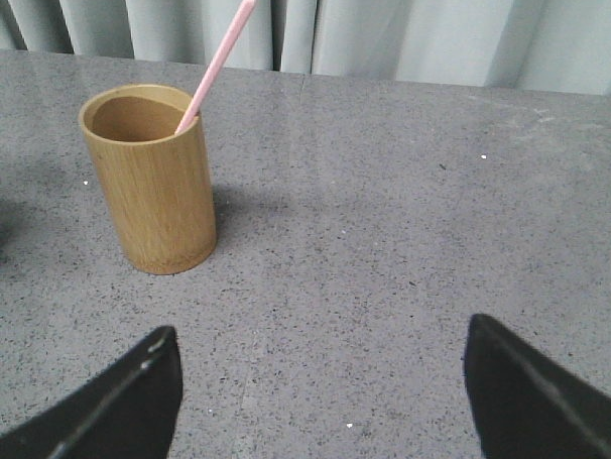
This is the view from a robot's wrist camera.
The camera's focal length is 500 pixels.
To push the pale pink chopstick at column 212, row 72 off the nearer of the photo's left and right edges, which side of it do I poke, right or left?
Answer: Right.
To centre the pale pink chopstick at column 212, row 72 in view, should the wrist camera pan left or right?
Answer: Left.
